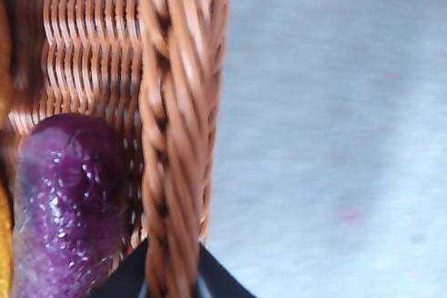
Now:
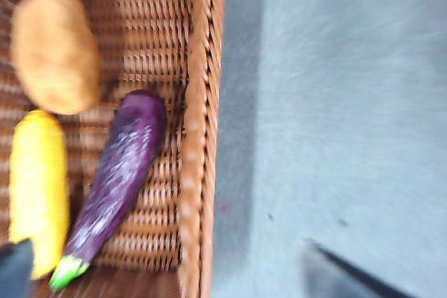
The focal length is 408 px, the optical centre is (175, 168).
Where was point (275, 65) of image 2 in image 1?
out of view
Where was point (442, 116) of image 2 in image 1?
out of view
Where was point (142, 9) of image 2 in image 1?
out of view
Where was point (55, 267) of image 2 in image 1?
hidden
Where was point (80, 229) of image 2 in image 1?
hidden
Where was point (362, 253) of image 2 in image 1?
out of view
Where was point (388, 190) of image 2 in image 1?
out of view
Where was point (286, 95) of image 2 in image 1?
out of view
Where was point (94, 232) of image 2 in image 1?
hidden
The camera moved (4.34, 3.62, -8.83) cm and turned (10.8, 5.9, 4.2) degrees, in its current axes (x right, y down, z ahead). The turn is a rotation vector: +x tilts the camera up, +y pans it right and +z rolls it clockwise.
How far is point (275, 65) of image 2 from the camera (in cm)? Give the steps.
In image 1: out of view, so can't triangulate
Depth ≈ 32.0 cm
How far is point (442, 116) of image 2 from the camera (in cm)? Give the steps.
In image 1: out of view, so can't triangulate
Depth ≈ 29.3 cm
